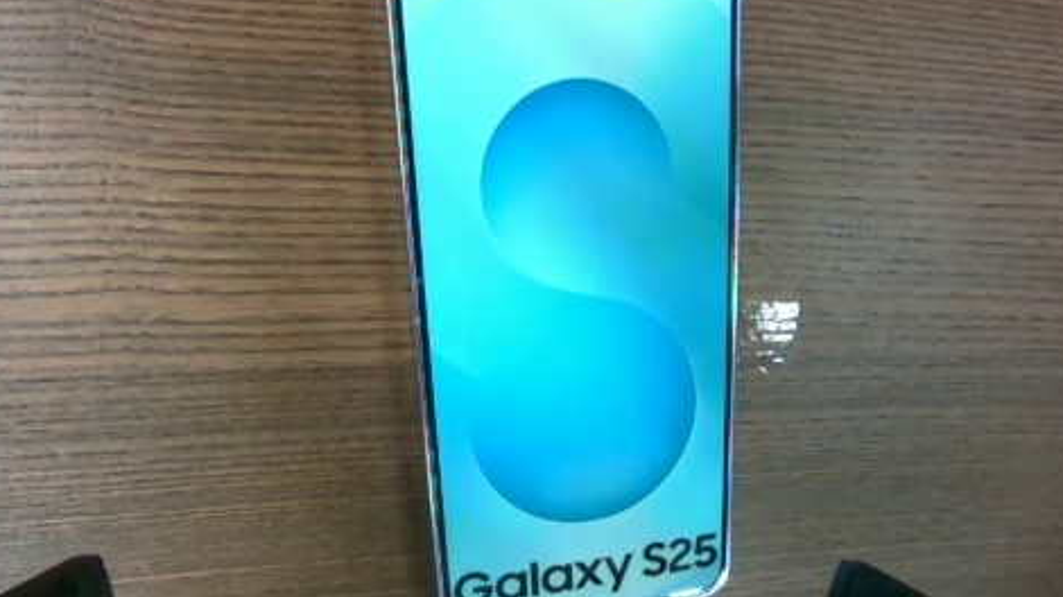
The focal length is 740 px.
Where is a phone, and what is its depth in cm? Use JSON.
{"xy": [566, 35], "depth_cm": 14.1}
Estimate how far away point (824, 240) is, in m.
0.17
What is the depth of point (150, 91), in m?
0.14
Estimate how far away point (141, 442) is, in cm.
15.0
